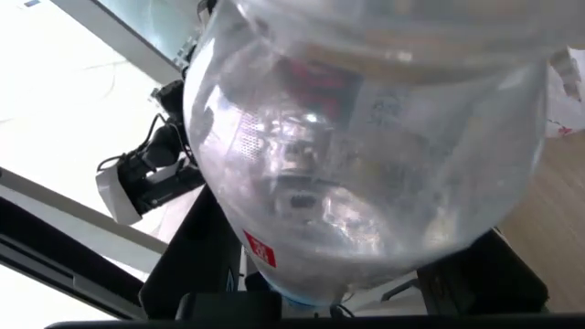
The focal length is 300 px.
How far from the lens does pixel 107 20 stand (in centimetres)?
284.9

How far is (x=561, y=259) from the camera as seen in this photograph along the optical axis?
32.6 cm

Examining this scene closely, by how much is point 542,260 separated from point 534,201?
77 millimetres

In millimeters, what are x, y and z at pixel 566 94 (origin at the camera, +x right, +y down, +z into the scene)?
(311, -78, 337)

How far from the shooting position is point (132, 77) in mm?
2968

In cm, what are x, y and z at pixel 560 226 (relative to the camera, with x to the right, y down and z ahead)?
(31.0, 7.3, 34.3)

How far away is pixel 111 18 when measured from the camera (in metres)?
2.86

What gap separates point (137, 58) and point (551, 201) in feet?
11.28

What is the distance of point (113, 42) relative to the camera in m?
2.92

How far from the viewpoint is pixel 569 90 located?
334mm

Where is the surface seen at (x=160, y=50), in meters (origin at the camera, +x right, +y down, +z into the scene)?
(-1.356, -1.163, 3.085)

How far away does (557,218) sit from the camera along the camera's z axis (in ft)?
1.15

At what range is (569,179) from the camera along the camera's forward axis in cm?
36.4

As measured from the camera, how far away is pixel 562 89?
13.24 inches
